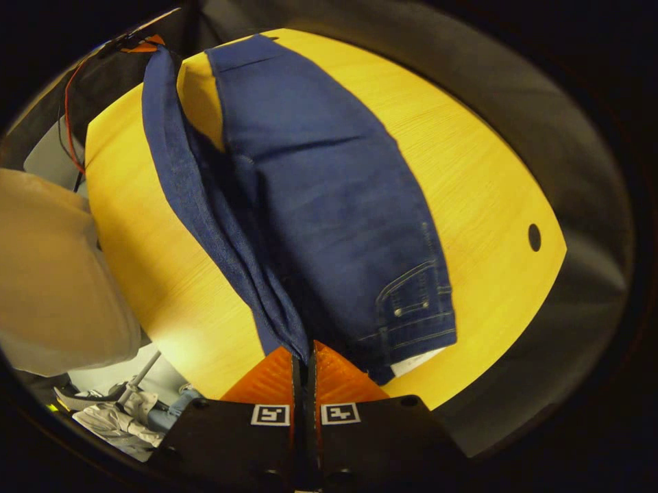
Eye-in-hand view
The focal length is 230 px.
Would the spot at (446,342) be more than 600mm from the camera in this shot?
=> no
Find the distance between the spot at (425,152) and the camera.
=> It's roughly 27.2cm from the lens.
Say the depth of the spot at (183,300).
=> Approximately 23.5cm.
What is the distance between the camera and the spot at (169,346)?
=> It's about 22.7cm away.
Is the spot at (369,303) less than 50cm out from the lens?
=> yes
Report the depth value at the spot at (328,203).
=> Depth: 24.3cm.
